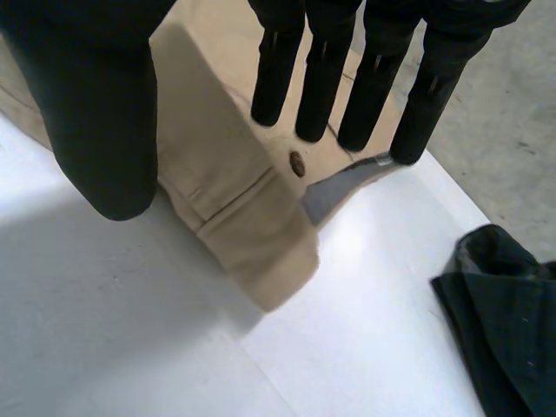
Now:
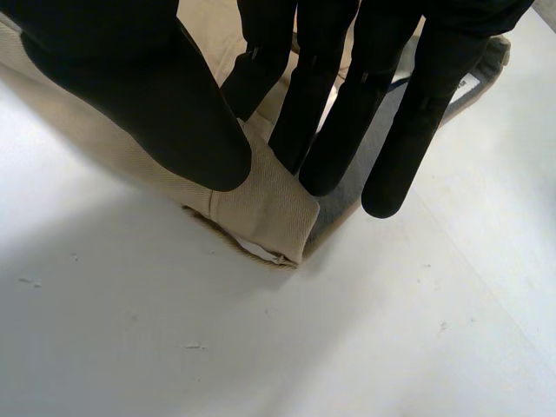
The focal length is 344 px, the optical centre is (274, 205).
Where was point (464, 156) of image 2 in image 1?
[322, 280]
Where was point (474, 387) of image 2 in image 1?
out of view
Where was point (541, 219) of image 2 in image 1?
[417, 347]
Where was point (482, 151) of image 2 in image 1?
[344, 267]
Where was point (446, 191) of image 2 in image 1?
[299, 344]
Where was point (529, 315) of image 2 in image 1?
out of view
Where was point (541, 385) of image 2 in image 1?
out of view
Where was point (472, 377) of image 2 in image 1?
out of view
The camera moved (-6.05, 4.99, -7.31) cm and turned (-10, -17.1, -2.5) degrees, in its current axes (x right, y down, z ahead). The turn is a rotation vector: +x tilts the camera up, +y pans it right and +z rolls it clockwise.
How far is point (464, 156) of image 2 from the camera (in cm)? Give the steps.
Match in image 1: (322, 280)
Lens distortion: small
Corrected for the turn = (322, 280) rotated by (10, 17.1, 2.5) degrees = (430, 227)
Parallax in y = 227 - 156 = 71 px
Pixels from centre = 227 - 205 = 22 px
Depth = (focal length * move down - pixels from centre * move ahead) / parallax = (344 * 4.99 - 22 * (-7.31)) / 71 = (1716.56 - (-160.82)) / 71 = 1877.38 / 71 = 26.4 cm
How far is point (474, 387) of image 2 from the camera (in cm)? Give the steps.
Match in image 1: out of view, so can't triangulate
Depth ≈ 18.0 cm
